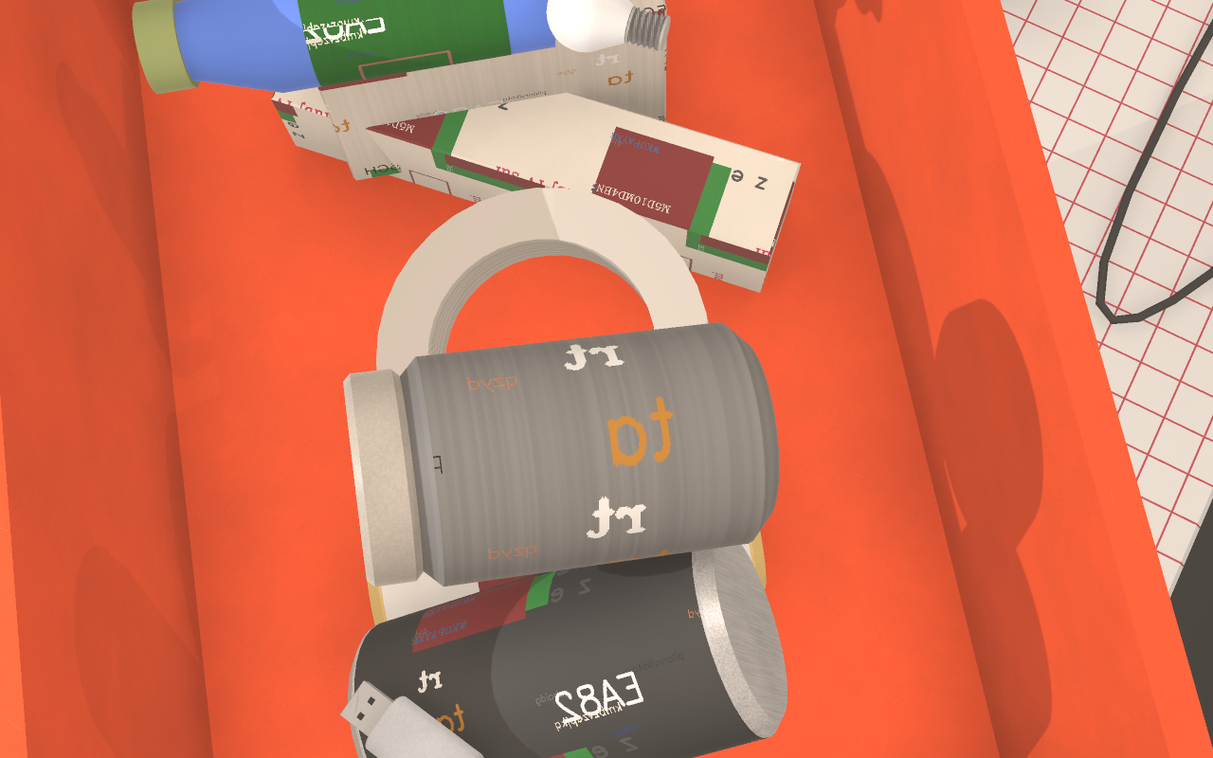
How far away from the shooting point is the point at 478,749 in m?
0.420

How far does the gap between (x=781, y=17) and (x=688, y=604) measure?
290mm

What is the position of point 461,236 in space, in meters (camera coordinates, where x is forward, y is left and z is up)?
(0.481, 0.048, 0.048)

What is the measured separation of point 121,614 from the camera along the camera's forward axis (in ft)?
1.471

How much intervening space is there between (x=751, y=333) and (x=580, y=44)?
15.0cm

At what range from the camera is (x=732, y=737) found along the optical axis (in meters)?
0.411

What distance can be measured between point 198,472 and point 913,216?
281 mm

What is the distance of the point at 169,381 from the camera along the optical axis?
0.552 meters

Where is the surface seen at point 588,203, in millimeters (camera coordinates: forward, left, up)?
(477, 6, 58)

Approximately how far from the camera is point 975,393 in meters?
0.465

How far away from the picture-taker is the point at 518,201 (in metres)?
0.481

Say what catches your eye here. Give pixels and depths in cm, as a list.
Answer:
- can (593,660): 40.8 cm
- plug (402,728): 41.5 cm

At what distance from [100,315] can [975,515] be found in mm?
303

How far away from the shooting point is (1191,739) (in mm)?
356

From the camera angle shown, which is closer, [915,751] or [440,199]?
[915,751]

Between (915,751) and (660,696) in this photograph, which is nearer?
(660,696)

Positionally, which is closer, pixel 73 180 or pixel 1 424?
pixel 1 424

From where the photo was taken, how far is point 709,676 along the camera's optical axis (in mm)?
398
